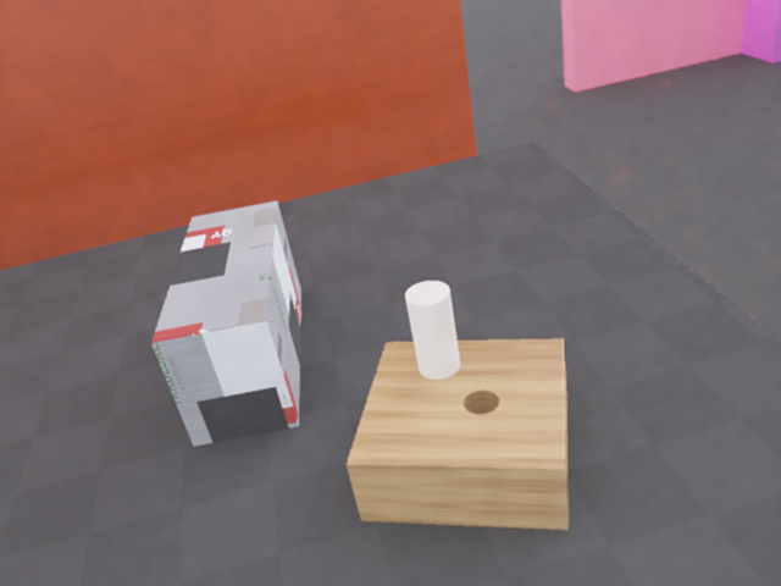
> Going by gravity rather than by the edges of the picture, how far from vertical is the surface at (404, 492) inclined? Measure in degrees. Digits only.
0
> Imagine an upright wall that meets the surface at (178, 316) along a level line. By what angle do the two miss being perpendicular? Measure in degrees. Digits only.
0
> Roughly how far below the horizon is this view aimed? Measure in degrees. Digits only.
31
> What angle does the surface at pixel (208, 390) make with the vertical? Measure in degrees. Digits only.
0
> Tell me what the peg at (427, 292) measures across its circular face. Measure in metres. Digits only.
0.017
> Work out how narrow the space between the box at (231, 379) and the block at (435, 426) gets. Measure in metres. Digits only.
0.041
